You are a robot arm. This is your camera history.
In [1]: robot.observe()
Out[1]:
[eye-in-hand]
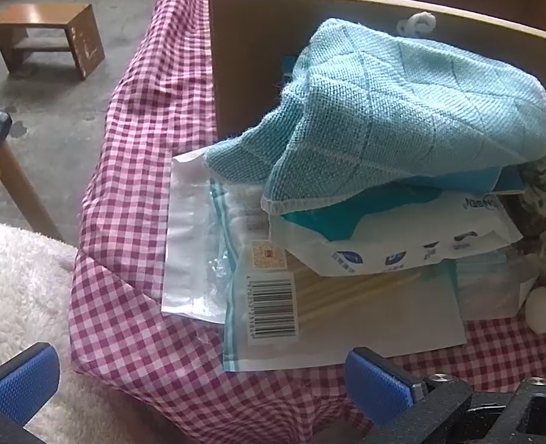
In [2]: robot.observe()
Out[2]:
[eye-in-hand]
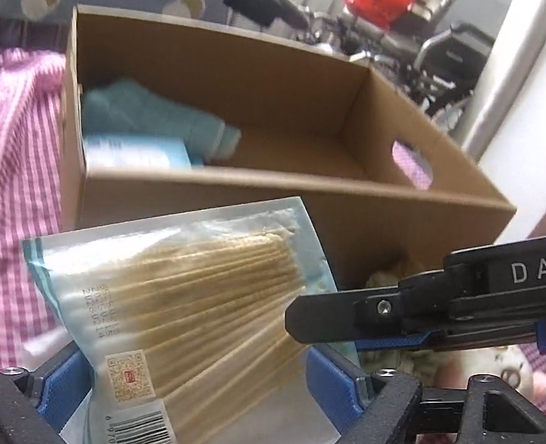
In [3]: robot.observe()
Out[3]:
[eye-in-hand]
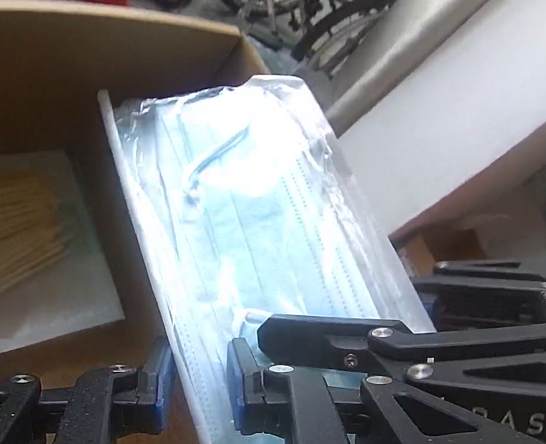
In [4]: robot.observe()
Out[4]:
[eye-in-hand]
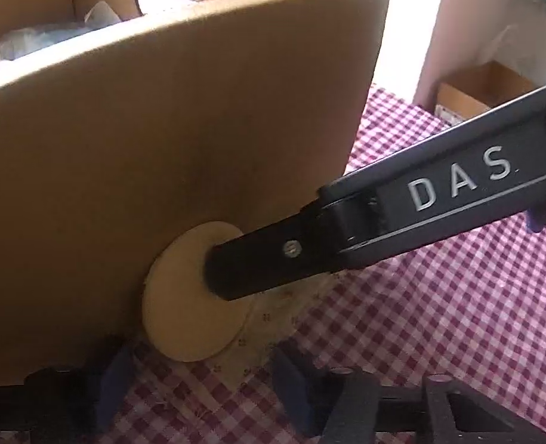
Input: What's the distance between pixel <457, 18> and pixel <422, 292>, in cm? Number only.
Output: 86.4
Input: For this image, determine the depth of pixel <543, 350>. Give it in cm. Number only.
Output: 18.4
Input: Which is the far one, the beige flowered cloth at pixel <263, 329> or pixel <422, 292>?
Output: pixel <422, 292>
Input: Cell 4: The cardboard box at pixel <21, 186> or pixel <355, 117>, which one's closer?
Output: cardboard box at pixel <21, 186>
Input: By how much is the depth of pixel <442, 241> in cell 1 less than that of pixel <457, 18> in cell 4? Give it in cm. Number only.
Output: 63.8
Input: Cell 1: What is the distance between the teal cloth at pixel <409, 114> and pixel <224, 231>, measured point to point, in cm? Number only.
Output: 11.6
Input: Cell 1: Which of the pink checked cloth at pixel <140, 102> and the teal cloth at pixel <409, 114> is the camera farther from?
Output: pink checked cloth
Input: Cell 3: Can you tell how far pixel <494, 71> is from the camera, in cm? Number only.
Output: 77.2
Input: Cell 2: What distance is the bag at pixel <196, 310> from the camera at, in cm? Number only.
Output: 13.2
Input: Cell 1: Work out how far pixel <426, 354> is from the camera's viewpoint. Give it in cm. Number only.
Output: 21.1
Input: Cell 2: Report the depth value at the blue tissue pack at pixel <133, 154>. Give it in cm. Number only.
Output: 35.4
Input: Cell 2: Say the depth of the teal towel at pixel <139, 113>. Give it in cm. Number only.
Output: 38.7
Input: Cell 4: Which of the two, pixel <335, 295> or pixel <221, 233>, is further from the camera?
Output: pixel <335, 295>
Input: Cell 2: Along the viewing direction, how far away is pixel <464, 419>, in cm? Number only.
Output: 7.4
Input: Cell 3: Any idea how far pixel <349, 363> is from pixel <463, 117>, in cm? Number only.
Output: 84.4
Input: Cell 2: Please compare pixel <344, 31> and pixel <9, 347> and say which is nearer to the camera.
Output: pixel <9, 347>
